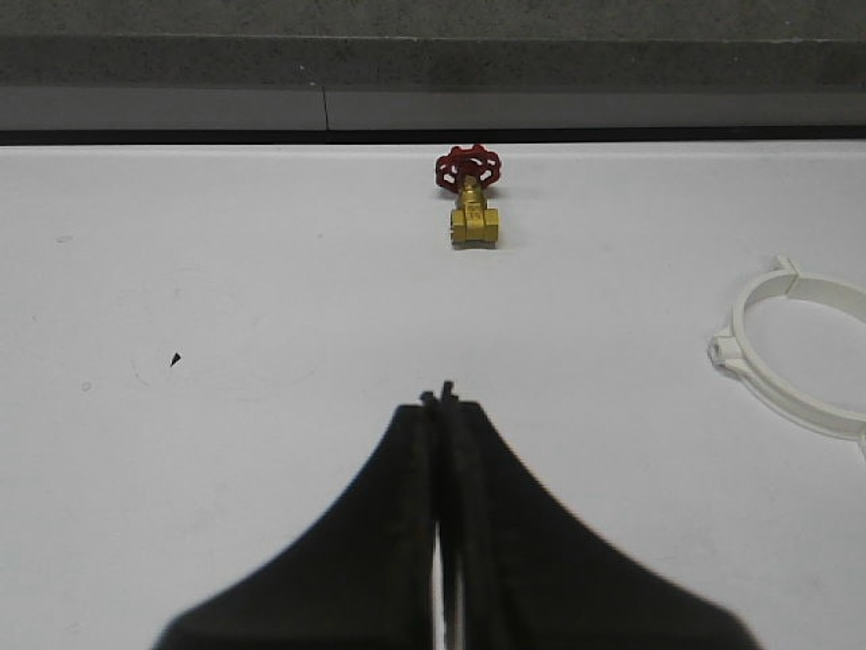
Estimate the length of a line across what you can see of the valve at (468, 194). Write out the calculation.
Real size ≈ 7.2 cm
Edges: (468, 148), (468, 241)
Apparent size = 241 − 148 = 93 px
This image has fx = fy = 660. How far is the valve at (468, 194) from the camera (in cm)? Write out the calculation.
Distance = focal length × real size / apparent size = 660 × 7.2 / 93 = 51.1 cm
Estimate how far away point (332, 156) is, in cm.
56.6
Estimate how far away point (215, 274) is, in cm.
46.7
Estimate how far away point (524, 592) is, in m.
0.06
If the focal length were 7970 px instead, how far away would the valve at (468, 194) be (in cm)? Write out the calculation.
Distance = focal length × real size / apparent size = 7970 × 7.2 / 93 = 617.0 cm
